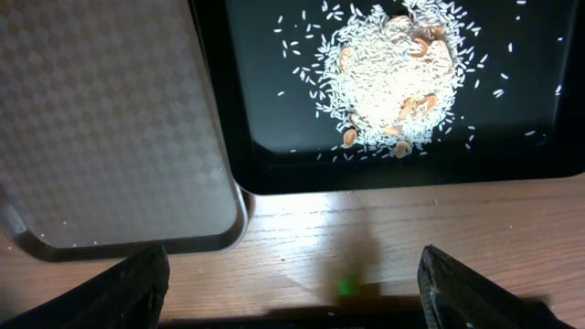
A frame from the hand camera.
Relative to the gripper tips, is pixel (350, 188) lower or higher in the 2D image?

higher

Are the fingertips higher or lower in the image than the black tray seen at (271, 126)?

lower

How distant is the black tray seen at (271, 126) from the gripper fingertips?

18.5 cm

